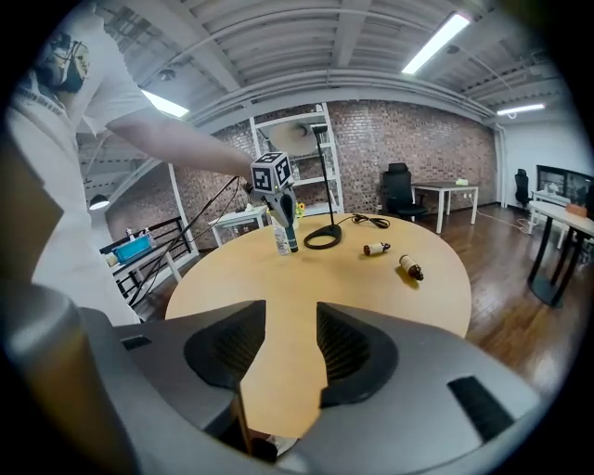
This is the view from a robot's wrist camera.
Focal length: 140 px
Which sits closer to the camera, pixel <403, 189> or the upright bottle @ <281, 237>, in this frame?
The nearer one is the upright bottle @ <281, 237>.
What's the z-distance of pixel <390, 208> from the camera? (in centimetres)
193.7 centimetres, roughly.
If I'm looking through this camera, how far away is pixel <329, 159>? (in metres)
Estimated at 2.155 metres.
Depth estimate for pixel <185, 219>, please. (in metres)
It's roughly 2.671 metres from the lens.
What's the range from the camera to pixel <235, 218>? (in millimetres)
That's 1903 millimetres.
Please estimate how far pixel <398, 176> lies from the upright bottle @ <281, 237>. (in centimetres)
Around 236.3 centimetres.
